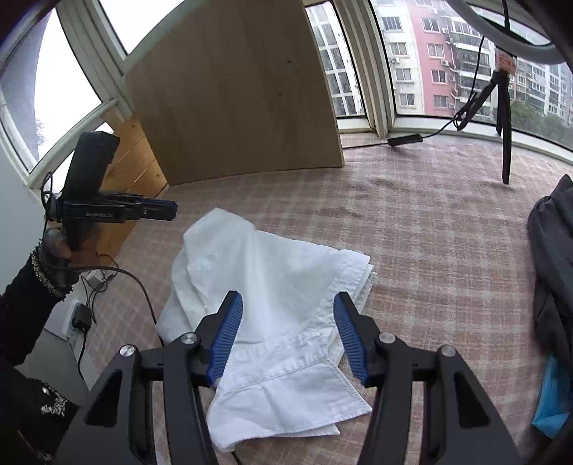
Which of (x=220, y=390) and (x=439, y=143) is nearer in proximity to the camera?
(x=220, y=390)

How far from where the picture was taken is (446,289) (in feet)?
0.615

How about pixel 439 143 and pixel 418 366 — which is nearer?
pixel 418 366

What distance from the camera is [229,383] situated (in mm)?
194

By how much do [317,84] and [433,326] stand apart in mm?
357

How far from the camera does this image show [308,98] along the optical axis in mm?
302

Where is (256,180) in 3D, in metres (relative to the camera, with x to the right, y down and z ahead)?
(-0.064, -0.117, 0.435)

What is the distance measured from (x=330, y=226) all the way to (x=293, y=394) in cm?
21.5

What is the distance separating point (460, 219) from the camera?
22.6 centimetres

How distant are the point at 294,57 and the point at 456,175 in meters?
0.316

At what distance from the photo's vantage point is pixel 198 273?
27.7 centimetres

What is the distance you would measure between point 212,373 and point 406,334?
189 mm

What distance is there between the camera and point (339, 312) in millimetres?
108

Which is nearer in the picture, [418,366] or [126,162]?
[418,366]

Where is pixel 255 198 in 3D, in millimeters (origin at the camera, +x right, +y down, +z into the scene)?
(-61, -73, 398)

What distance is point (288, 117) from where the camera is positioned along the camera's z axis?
33.8 cm

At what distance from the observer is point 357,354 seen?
0.249 ft
